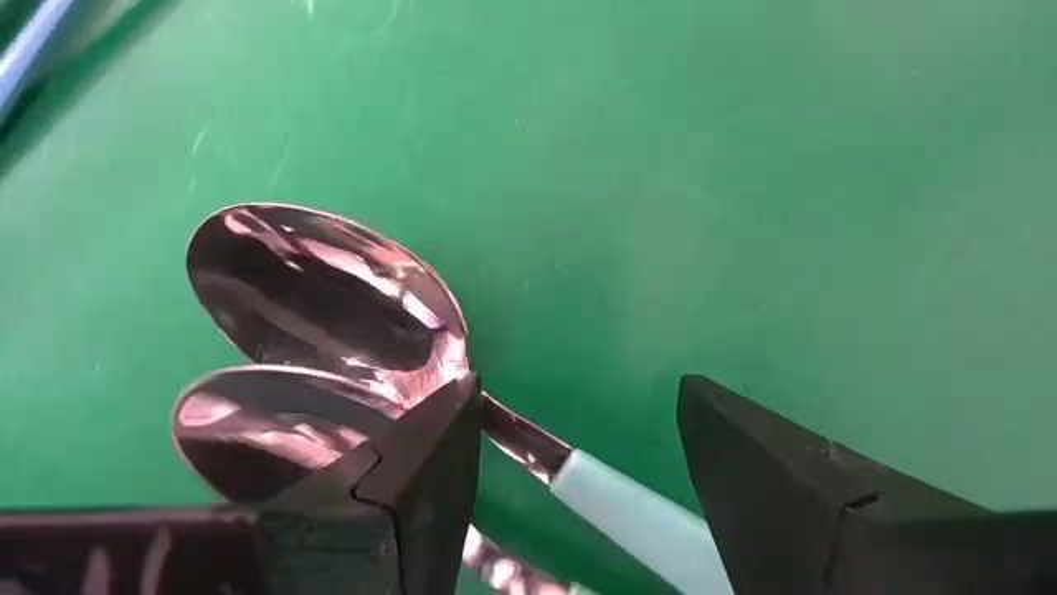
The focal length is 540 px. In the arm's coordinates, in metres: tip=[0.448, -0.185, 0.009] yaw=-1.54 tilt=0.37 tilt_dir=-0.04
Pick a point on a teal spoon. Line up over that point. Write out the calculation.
Teal spoon: pixel (620, 508)
Going straight down, the gripper lands at: (578, 390)
Error right in the image ~ 0.008 m
Error up in the image ~ -0.023 m
Image right, in the arm's axes = (cos(yaw), sin(yaw)) = (cos(-1.54), sin(-1.54)) = (0.031, -1.000)
Image up, in the arm's axes = (-sin(yaw), cos(yaw)) = (1.000, 0.031)
Move = error right * image right + error up * image up = 0.008 * (0.031, -1.000) + (-0.023) * (1.000, 0.031) = (-0.023, -0.009) m
Goal = tip + move = (0.448, -0.185) + (-0.023, -0.009) = (0.425, -0.194) m
Length of the move = sqrt((-0.023)**2 + (-0.009)**2) = 0.025 m
Already lined up (within 0.02 m)? 0.025 >= 0.02, so no
